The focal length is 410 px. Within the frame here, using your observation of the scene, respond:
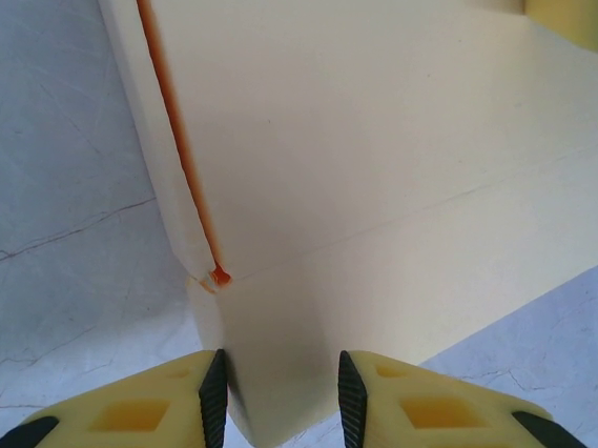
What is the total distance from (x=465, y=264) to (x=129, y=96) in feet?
0.345

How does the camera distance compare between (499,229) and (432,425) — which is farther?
(499,229)

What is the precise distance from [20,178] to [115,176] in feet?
0.075

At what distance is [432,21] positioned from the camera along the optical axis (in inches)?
4.16

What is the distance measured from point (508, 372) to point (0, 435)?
0.190m

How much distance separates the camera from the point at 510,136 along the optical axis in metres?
0.125

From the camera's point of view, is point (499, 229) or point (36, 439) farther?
point (499, 229)

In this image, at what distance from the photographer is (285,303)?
97 millimetres

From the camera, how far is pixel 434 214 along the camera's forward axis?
0.380 ft

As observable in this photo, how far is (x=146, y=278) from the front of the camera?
11.8 cm

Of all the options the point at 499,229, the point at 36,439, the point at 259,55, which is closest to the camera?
the point at 36,439

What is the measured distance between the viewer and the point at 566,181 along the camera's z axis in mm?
144

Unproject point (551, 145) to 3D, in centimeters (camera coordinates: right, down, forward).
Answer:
(8.2, -2.5, 13.6)

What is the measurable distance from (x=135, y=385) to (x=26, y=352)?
0.057m

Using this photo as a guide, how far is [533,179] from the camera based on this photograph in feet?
0.442

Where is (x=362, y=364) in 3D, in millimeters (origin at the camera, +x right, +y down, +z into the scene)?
(12, 27, 81)

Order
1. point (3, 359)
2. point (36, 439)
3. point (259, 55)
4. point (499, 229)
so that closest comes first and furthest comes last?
point (36, 439)
point (259, 55)
point (3, 359)
point (499, 229)

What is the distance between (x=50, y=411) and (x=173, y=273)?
61 millimetres

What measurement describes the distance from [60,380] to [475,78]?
0.141 metres

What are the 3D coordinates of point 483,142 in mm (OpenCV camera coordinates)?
(53, -23, 120)

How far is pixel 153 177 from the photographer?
0.358 feet

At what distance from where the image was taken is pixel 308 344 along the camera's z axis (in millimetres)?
100

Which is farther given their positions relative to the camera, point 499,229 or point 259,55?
point 499,229
